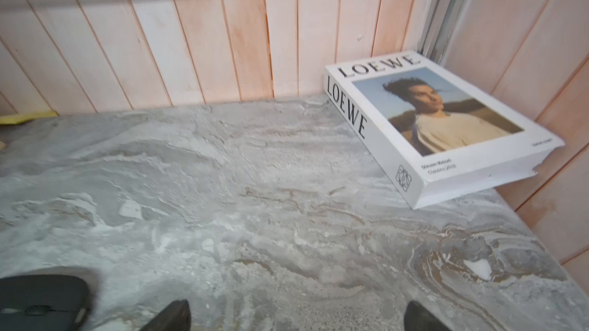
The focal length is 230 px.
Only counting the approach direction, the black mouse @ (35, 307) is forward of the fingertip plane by 57 millimeters.
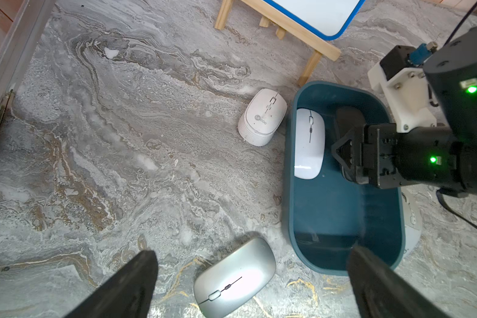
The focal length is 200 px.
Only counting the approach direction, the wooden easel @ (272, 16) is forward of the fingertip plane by 278 millimeters.
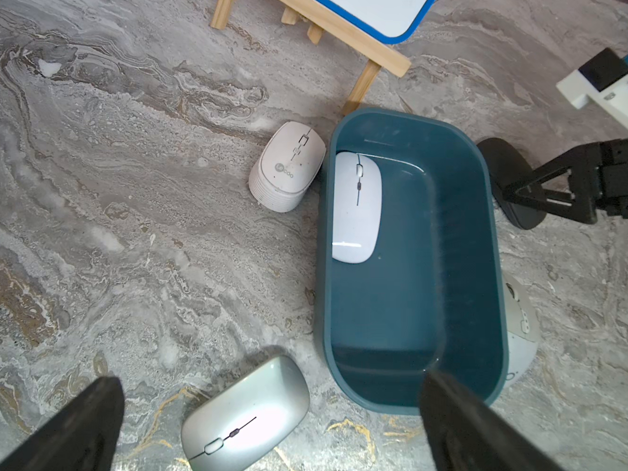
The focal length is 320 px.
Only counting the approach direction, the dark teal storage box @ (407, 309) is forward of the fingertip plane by 177 millimeters.
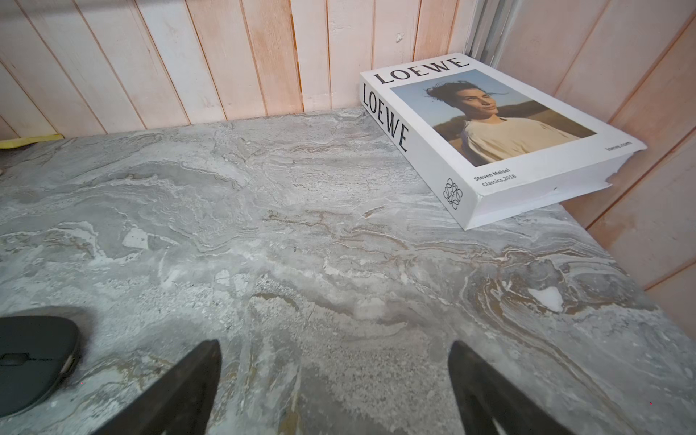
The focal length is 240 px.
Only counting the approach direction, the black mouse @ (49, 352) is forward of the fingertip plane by 44 millimeters.
